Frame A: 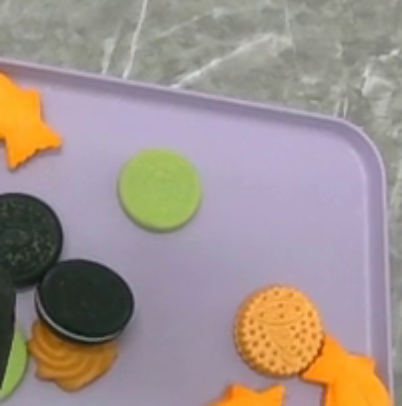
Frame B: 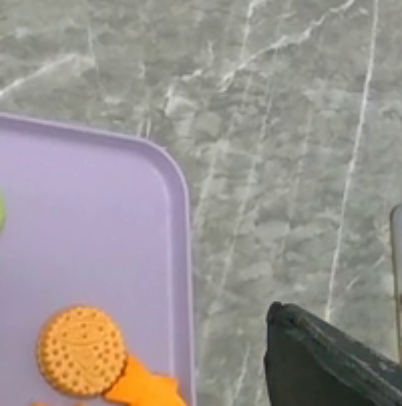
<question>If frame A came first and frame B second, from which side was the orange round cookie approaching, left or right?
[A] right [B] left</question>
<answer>A</answer>
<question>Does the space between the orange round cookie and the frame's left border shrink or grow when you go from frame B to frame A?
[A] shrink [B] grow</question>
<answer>B</answer>
